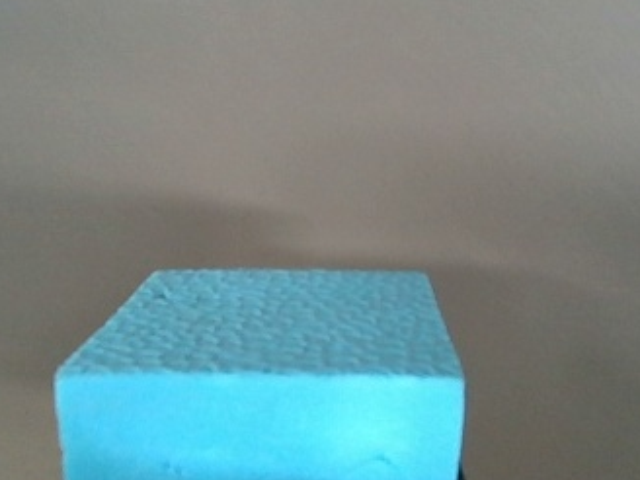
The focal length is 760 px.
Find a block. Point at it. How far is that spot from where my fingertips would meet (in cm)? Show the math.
Where the fingertips would meet: pixel (280, 479), depth ≈ 16.4 cm
Block: pixel (258, 420), depth ≈ 10.7 cm
Forward = object depth − fingertip depth = 10.7 − 16.4 = -5.7 cm
Right of the fingertips ≈ 0.1 cm
Down from the fingertips ≈ -3.0 cm
Distance = √(forward² + right² + down²) = √((-5.7)² + 0.1² + (-3.0)²) = 6.4 cm
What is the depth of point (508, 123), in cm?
22.1
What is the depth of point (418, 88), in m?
0.219
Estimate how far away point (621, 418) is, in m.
0.241
